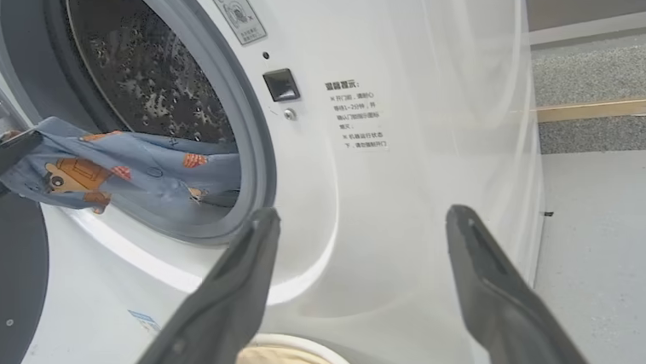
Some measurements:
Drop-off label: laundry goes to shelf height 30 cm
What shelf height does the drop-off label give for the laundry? The label gives a shelf height of 30 cm.
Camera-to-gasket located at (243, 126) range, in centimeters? 32.6 centimetres
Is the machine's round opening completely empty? No, there is a piece of blue patterned cloth in the opening.
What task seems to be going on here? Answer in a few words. Moving laundry at a washing machine
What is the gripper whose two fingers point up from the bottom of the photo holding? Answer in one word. Nothing
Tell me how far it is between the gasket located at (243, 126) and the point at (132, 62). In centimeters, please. 24.3 centimetres
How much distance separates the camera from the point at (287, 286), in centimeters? 44.7 centimetres
